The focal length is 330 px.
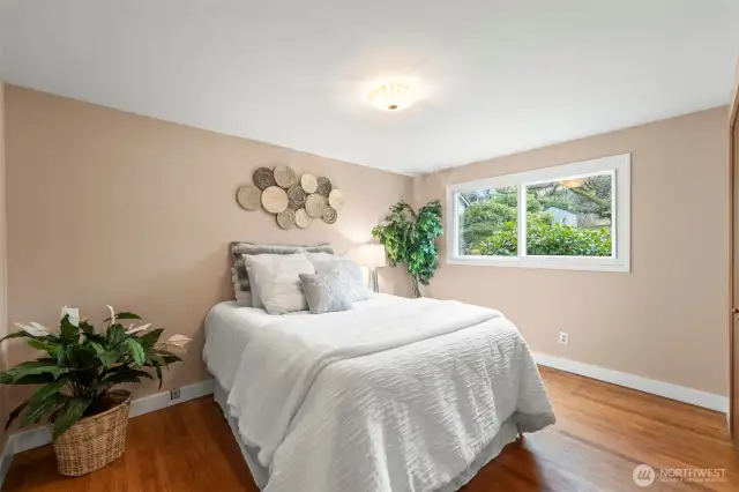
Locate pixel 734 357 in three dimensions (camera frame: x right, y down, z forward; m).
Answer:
(2.12, 0.65, 1.92)

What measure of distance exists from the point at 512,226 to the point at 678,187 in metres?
1.35

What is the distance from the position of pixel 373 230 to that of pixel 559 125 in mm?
2052

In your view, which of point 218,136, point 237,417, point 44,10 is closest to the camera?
point 44,10

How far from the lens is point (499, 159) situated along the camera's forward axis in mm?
3543

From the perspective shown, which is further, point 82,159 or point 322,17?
point 82,159

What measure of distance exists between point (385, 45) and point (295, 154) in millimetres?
1769

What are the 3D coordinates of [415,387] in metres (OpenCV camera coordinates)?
(0.19, 0.60, 1.41)

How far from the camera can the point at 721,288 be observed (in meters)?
2.30

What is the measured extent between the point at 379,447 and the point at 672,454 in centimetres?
181

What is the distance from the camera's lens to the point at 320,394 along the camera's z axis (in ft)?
4.25

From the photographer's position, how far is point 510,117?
8.13 feet

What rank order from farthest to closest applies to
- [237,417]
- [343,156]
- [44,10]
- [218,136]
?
1. [343,156]
2. [218,136]
3. [237,417]
4. [44,10]

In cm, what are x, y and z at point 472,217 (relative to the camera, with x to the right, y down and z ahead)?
(122, -34, 391)

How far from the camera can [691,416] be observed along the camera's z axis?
88.4 inches

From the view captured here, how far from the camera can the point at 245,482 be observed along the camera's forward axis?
165 cm

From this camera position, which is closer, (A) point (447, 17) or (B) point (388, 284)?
(A) point (447, 17)

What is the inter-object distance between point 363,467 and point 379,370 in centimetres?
34

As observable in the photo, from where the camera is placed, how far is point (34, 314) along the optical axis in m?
1.97

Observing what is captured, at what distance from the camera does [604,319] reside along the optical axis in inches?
112

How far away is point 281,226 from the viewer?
3.07 metres

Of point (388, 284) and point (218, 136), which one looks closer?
point (218, 136)

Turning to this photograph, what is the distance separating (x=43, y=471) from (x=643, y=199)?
4314 millimetres
